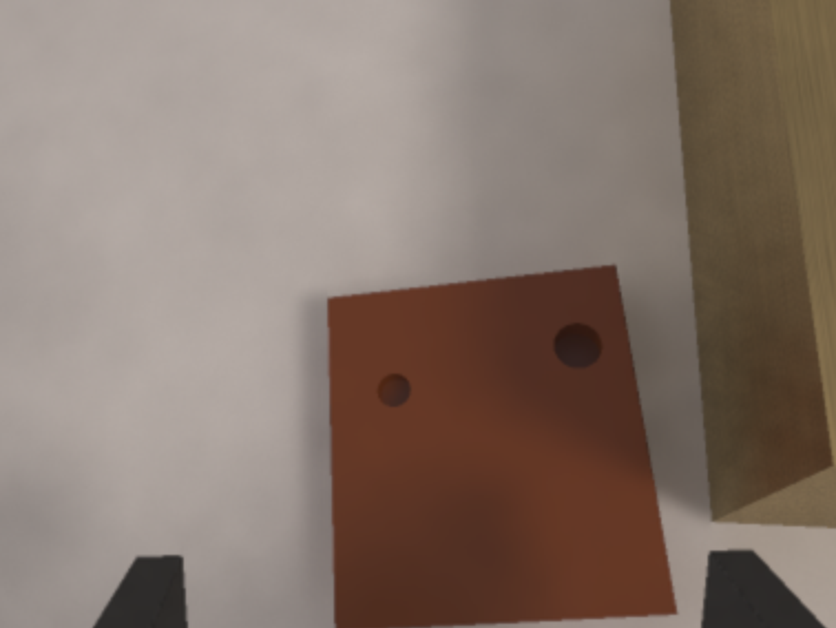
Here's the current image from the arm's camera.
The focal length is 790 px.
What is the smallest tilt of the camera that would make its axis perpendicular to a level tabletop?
approx. 21 deg
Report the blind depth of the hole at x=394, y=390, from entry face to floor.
approx. 5 mm
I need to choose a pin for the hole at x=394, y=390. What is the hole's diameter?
approx. 8 mm
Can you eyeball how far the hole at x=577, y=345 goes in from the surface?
approx. 8 mm
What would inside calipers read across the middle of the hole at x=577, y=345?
approx. 11 mm
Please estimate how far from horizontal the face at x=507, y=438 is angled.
approx. 0 deg
